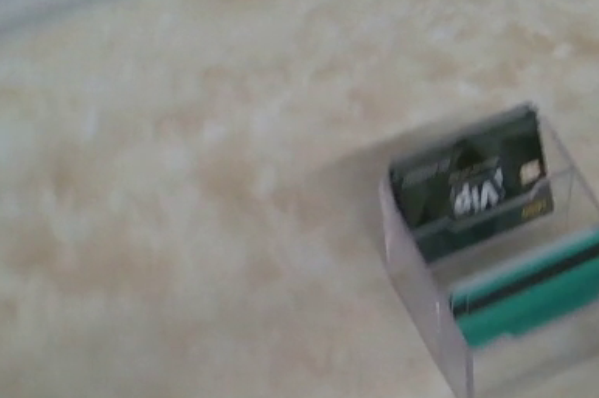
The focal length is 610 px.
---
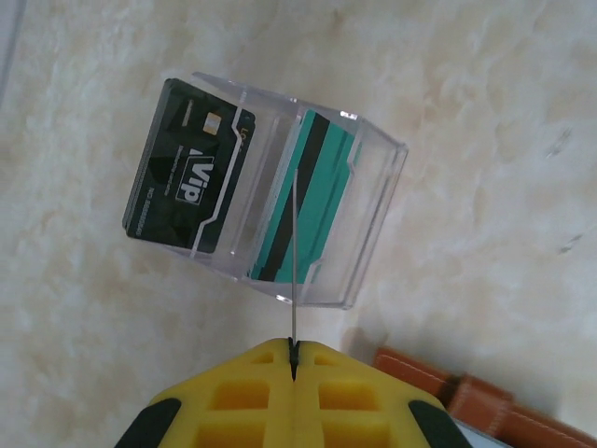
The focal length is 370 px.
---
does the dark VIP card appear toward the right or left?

left

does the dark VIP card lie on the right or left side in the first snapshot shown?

right

